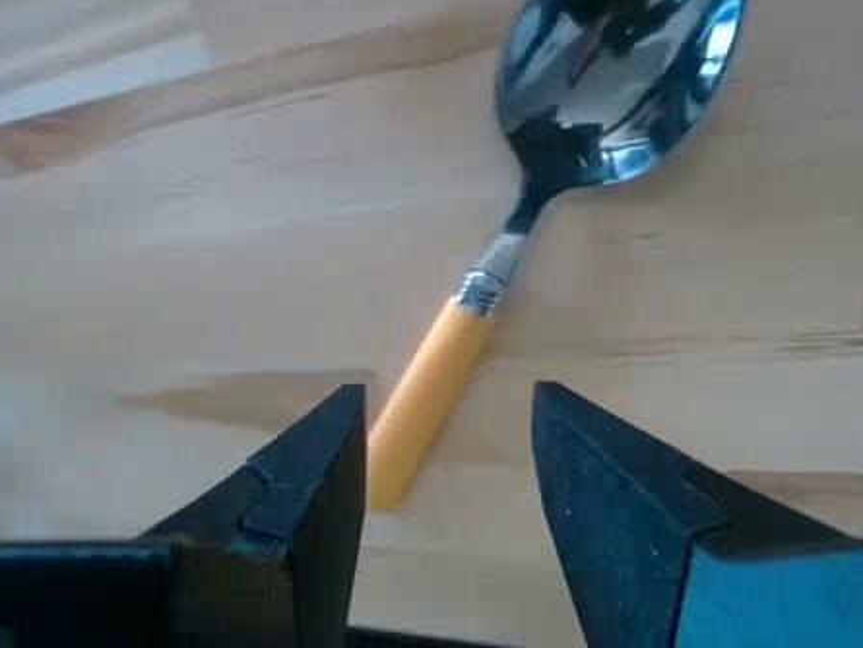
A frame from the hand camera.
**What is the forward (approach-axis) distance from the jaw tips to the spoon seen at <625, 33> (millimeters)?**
34 mm

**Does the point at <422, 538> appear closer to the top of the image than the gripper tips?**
No

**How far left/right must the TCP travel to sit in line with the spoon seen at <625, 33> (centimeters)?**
Right: 3.3 cm

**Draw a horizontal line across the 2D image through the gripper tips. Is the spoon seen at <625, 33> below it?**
No

